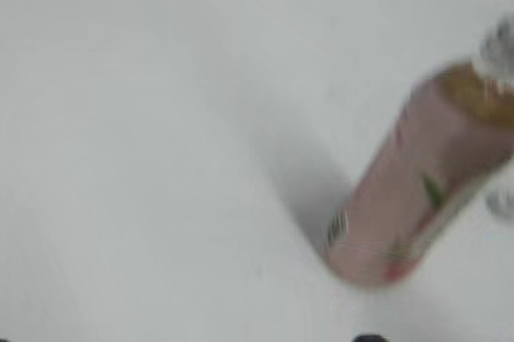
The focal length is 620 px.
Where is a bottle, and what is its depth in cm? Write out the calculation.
Position in the image: (466, 119)
Endpoints: (401, 113), (482, 185)
Size in the image = sqrt((482 - 401)^2 + (185 - 113)^2) = 108 px
Actual size ≈ 5.1 cm
Depth = focal length * actual size / size in the image = 620 * 5.1 / 108 = 29.3 cm
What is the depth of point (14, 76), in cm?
47.3
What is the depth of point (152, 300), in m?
0.37
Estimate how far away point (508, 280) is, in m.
0.41
